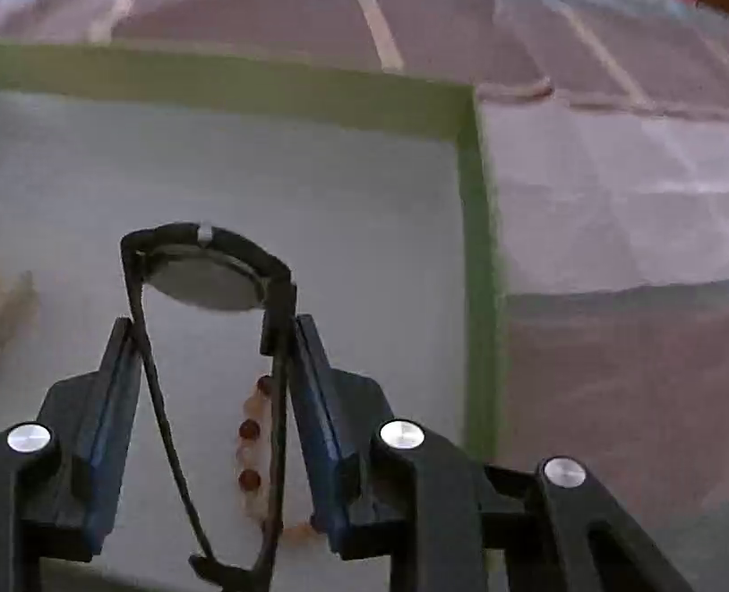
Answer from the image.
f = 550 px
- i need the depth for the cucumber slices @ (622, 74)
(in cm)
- I can't tell, because I don't see any cucumber slices.
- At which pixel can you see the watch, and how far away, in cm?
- (218, 284), 11.9 centimeters
